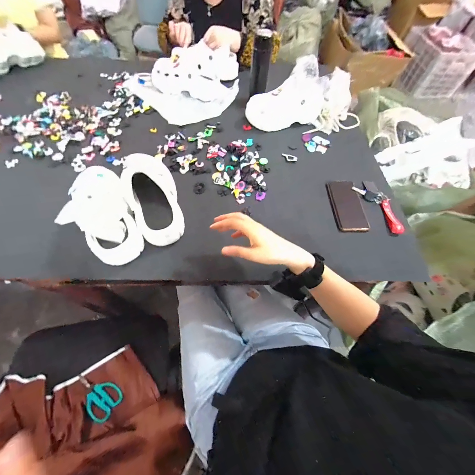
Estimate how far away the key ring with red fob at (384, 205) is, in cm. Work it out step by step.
Edge pixels: (362, 183), (404, 231)
Physical size ≈ 16.4 cm
Apparent size = √((404 − 362)² + (231 − 183)²) = 64 px
Focal length ≈ 210 px
Depth = focal length × physical size ÷ apparent size = 210 × 16.4 ÷ 64 = 53.8 cm
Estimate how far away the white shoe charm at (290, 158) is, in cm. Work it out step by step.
Edge pixels: (281, 154), (297, 158)
Physical size ≈ 5.0 cm
Apparent size = √((297 − 281)² + (158 − 154)²) = 16 px
Depth = focal length × physical size ÷ apparent size = 210 × 5.0 ÷ 16 = 65.6 cm
